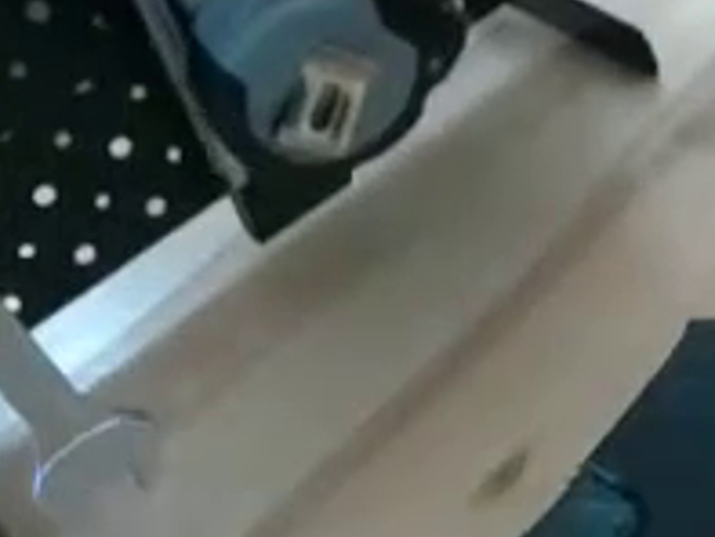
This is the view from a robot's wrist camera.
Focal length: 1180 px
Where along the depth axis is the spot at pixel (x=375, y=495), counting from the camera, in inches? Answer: ~13.6 in
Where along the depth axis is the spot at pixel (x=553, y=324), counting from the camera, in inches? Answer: ~14.3 in
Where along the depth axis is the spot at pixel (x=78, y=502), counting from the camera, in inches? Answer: ~14.8 in
